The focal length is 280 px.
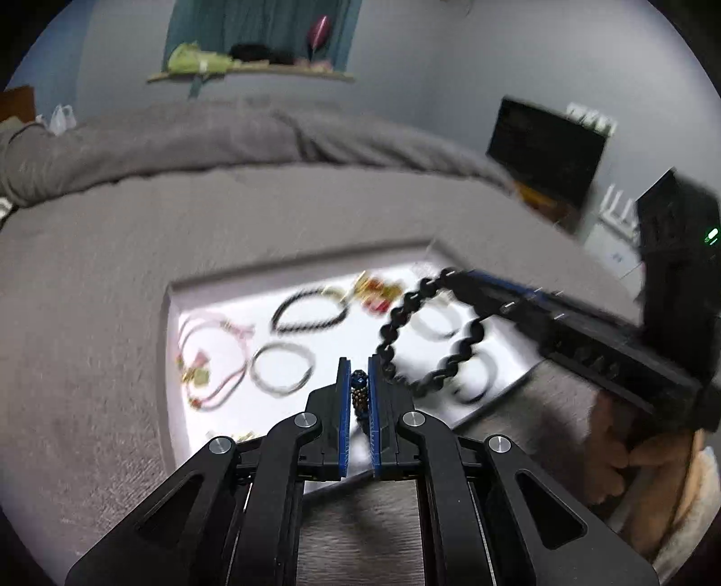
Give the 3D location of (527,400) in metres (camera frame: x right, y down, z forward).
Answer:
(0.147, 0.091, 0.200)

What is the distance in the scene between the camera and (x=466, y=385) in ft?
0.688

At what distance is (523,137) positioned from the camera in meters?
1.179

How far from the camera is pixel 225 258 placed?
288 millimetres

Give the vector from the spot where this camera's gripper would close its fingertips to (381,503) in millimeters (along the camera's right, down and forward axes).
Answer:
(13, 89, 3)

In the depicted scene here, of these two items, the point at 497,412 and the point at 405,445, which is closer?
the point at 405,445

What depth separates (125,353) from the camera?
0.170 meters

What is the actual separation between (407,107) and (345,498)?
8.724ft

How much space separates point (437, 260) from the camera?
12.63 inches

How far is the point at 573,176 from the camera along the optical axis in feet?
3.186

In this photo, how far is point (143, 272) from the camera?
9.63 inches

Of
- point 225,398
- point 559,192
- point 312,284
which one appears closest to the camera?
point 225,398

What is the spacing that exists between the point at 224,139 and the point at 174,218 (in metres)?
0.298

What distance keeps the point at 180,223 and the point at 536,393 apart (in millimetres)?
481

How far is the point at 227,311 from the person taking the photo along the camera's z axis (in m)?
0.229

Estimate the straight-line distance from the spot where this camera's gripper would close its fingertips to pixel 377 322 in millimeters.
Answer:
122

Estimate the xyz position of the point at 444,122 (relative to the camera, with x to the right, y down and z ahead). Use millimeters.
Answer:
(668, -1403, 1829)

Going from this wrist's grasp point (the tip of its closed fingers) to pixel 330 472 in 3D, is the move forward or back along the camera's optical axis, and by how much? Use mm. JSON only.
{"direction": "back", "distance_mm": 64}

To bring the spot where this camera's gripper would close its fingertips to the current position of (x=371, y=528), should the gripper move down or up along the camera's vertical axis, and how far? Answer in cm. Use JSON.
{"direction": "down", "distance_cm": 10.0}

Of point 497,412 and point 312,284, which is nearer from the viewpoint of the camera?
point 497,412

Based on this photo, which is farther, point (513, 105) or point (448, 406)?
point (513, 105)

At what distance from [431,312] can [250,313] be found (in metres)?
0.172

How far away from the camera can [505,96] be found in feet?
4.042

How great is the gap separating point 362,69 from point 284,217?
217.2cm

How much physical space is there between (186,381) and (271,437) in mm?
145

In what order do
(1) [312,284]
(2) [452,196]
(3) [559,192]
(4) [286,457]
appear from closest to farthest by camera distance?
(4) [286,457] → (1) [312,284] → (2) [452,196] → (3) [559,192]

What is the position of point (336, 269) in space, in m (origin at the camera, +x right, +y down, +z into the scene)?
(-0.024, -0.028, 0.280)
